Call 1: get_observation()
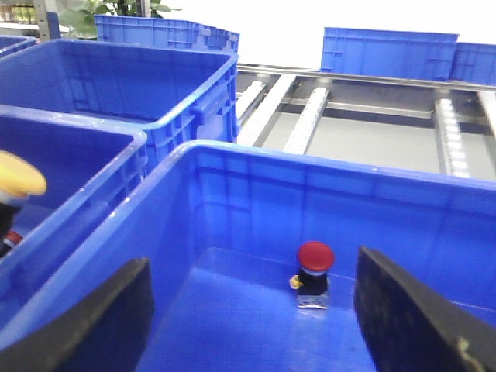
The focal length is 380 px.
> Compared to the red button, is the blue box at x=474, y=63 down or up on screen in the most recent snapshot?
up
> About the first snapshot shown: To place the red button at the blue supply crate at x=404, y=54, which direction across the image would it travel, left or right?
right
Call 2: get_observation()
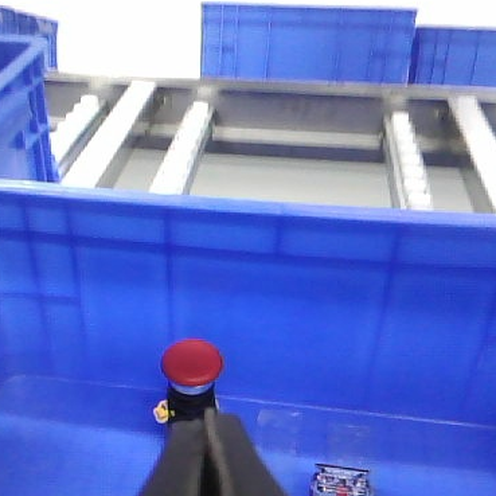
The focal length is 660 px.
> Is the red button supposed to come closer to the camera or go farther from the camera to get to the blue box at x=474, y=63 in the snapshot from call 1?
farther
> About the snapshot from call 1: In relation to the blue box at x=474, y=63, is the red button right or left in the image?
left
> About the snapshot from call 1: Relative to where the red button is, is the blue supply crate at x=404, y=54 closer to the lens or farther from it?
farther
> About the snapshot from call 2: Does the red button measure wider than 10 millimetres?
yes
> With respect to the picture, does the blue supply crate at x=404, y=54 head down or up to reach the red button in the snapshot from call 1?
down
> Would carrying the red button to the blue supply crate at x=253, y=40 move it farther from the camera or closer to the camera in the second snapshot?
farther
